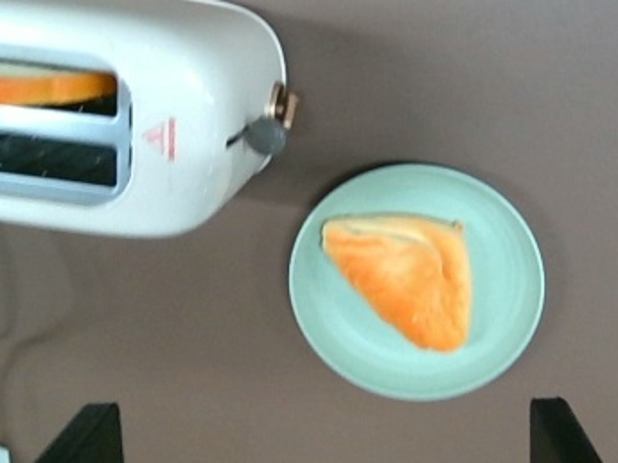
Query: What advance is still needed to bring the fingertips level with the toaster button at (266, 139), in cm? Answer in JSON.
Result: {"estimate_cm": 26.6}
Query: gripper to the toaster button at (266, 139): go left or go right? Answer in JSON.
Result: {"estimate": "left"}
